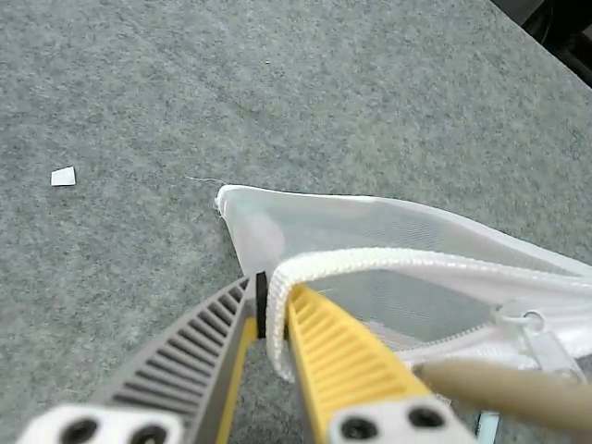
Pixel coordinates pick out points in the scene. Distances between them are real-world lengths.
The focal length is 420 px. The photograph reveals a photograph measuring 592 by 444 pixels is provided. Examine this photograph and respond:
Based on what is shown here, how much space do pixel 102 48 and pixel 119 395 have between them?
0.275m

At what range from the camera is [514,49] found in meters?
0.400

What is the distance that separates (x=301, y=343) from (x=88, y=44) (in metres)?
0.274

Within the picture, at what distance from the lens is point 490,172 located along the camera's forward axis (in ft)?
1.162

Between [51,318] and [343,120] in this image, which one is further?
[343,120]

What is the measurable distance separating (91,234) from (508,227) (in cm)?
31.2

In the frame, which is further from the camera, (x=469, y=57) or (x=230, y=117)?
(x=469, y=57)

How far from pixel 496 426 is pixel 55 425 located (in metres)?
0.314

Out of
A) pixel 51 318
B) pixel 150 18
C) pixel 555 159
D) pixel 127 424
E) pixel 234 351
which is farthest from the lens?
pixel 555 159

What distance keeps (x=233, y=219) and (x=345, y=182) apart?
104 mm

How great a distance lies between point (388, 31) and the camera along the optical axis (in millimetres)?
364

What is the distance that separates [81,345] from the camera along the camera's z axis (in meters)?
0.241

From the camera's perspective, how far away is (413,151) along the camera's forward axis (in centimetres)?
33.9

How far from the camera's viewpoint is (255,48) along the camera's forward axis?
323 mm

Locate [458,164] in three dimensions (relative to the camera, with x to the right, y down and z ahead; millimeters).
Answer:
(141, -44, 347)

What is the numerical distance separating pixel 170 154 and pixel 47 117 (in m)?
0.078

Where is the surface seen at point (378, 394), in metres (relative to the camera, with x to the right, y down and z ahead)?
(0.018, 0.035, 0.084)

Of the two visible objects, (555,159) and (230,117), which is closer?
(230,117)

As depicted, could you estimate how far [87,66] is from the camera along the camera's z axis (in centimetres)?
28.4

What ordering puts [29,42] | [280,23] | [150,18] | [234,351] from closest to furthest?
[234,351] < [29,42] < [150,18] < [280,23]

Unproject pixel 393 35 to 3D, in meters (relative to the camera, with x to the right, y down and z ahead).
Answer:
(0.092, -0.157, 0.364)

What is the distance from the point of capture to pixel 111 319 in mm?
249

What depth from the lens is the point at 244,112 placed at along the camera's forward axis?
0.307m
